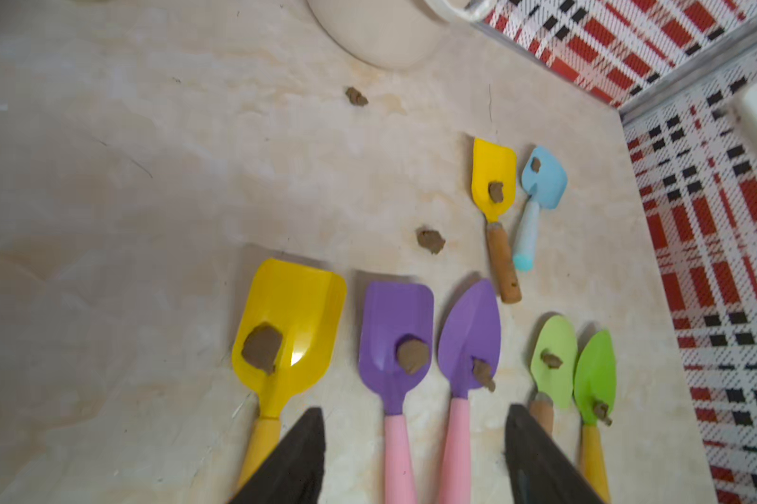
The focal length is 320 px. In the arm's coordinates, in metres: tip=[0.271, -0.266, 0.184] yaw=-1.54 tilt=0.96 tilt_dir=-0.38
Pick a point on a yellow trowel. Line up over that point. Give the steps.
Yellow trowel: at (297, 295)
Where the gripper would land: (299, 397)
Gap right in the image ≈ -0.011 m
Gap up in the image ≈ 0.066 m
Image right, in the arm's axes = (cos(yaw), sin(yaw)) = (cos(-1.54), sin(-1.54)) = (0.031, -1.000)
Image up, in the arm's axes = (-sin(yaw), cos(yaw)) = (1.000, 0.031)
Move = gap right × image right + gap up × image up = -0.011 × (0.031, -1.000) + 0.066 × (1.000, 0.031) = (0.066, 0.013) m
Goal = tip + move = (0.271, -0.266) + (0.066, 0.013) = (0.337, -0.253) m
Length of the move = √(0.066² + 0.013²) = 0.067 m
Lined up before the move (within 0.02 m)? 0.067 ≥ 0.02, so no
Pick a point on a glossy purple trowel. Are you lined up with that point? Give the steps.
Glossy purple trowel: at (397, 313)
Where the gripper would land: (299, 397)
Gap right in the image ≈ 0.076 m
Gap up in the image ≈ 0.062 m
Image right, in the arm's axes = (cos(yaw), sin(yaw)) = (cos(-1.54), sin(-1.54)) = (0.031, -1.000)
Image up, in the arm's axes = (-sin(yaw), cos(yaw)) = (1.000, 0.031)
Move = gap right × image right + gap up × image up = 0.076 × (0.031, -1.000) + 0.062 × (1.000, 0.031) = (0.064, -0.074) m
Goal = tip + move = (0.271, -0.266) + (0.064, -0.074) = (0.335, -0.340) m
Length of the move = √(0.064² + (-0.074)²) = 0.098 m
Lined up (within 0.02 m)? 0.098 ≥ 0.02, so no
